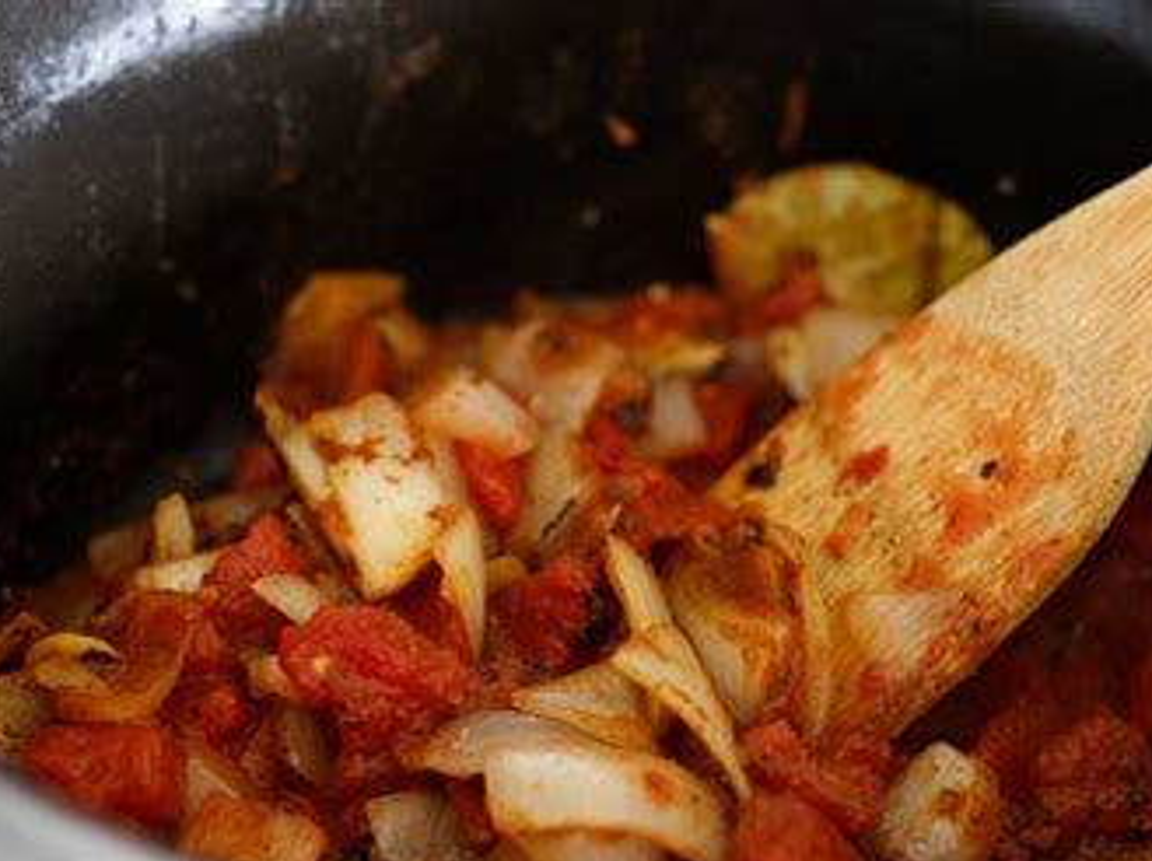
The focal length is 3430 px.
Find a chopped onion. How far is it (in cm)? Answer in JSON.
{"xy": [576, 785], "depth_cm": 44.9}
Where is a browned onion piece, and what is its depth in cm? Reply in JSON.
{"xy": [737, 621], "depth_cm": 49.3}
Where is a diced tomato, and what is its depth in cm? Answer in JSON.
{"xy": [372, 673], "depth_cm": 48.5}
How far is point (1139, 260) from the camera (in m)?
0.50
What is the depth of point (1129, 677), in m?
0.53
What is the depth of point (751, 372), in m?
0.58
